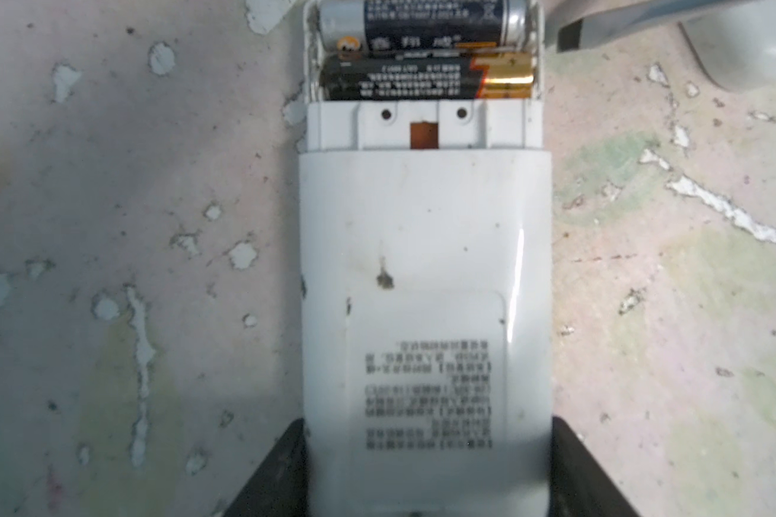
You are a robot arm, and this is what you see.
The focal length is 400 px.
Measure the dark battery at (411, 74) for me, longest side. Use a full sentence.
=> The object referred to as the dark battery at (411, 74) is roughly 4.6 cm long.
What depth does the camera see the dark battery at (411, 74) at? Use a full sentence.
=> From the viewpoint of this photo, the dark battery at (411, 74) is 8.5 cm away.
